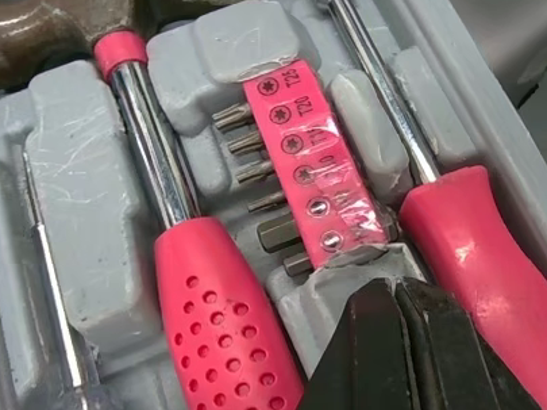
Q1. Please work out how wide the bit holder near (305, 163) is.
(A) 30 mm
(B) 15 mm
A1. (B) 15 mm

